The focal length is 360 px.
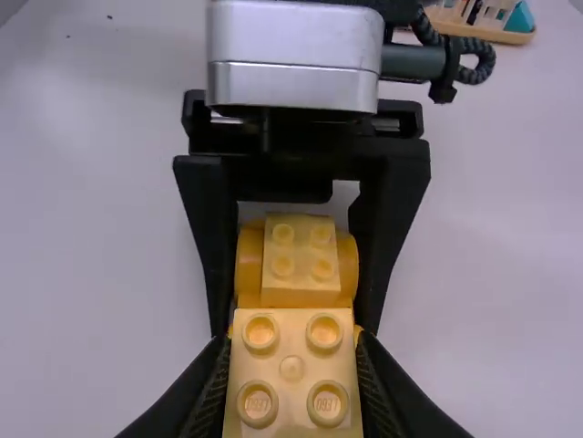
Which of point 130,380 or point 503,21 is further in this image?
point 503,21

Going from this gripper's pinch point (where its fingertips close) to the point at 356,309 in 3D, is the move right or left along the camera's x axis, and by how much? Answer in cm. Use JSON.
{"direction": "right", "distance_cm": 2.7}

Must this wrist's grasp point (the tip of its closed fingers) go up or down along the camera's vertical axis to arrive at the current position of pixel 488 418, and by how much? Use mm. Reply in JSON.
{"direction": "down", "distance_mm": 51}

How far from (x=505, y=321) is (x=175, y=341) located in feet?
0.546

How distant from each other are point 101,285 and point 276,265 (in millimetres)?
92

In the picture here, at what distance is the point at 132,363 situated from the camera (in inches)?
6.00

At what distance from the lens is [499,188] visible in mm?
250

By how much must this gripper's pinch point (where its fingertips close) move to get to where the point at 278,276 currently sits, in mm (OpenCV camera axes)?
(-6, -14, 47)

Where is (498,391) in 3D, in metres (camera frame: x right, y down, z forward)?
(0.095, 0.077, 0.163)

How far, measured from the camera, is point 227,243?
0.144 meters

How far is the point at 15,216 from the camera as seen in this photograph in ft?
0.621

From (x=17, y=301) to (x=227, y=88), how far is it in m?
0.153

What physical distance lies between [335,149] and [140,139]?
0.508 ft

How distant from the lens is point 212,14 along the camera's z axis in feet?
0.263

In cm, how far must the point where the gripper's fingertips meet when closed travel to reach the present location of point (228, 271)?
6.0

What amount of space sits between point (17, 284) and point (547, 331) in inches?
10.45

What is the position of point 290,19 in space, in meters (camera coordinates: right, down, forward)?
(-0.001, -0.045, 0.079)

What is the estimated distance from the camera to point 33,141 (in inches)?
8.80

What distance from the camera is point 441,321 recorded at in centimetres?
18.2

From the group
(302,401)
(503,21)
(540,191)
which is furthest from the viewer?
(503,21)

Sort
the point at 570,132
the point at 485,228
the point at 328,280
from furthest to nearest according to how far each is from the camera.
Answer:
1. the point at 570,132
2. the point at 485,228
3. the point at 328,280

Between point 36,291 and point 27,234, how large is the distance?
36mm

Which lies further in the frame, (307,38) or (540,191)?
(540,191)

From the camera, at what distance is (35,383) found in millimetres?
143

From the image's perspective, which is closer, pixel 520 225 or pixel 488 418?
pixel 488 418

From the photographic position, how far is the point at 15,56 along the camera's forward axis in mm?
276

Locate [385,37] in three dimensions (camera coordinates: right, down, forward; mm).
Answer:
(24, -48, 93)
